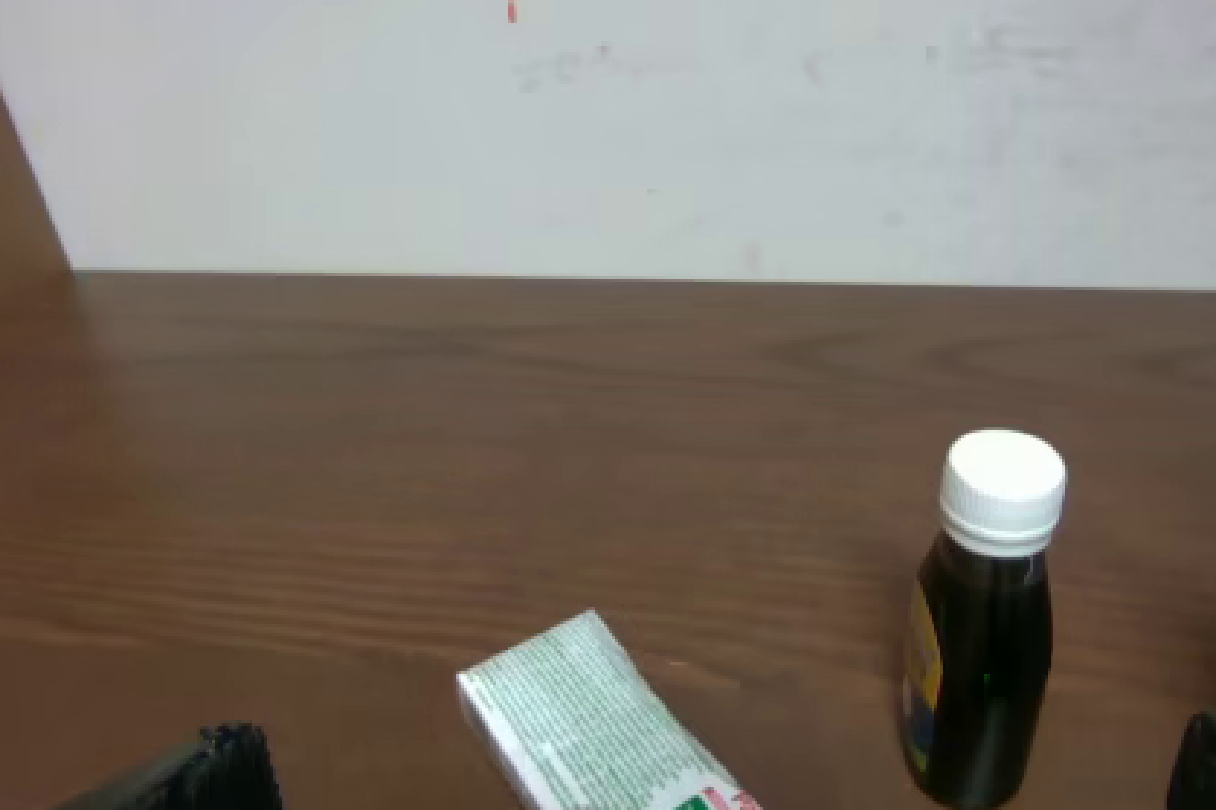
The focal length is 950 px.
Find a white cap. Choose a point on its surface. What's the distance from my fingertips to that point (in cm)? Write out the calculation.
Where the fingertips would meet: at (691, 765), depth ≈ 9.5 cm
White cap: at (1005, 471), depth ≈ 23.0 cm
Ahead = object depth - fingertip depth = 23.0 - 9.5 = 13.5 cm
Right of the fingertips ≈ 7.5 cm
Down from the fingertips ≈ -2.4 cm
Total distance = √(ahead² + right² + down²) = √(13.5² + 7.5² + (-2.4)²) = 15.6 cm
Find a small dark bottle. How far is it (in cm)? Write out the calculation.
Location: (979, 628)
Opposite edges: (913, 611), (1052, 628)
Span in the image = √((1052 - 913)² + (628 - 611)²) = 140 px
Physical span ≈ 3.6 cm
Distance from the camera = focal length · physical span / span in the image = 950 · 3.6 / 140 = 24.4 cm
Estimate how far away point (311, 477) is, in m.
0.438
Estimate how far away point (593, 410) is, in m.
0.481
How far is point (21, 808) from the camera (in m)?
0.287
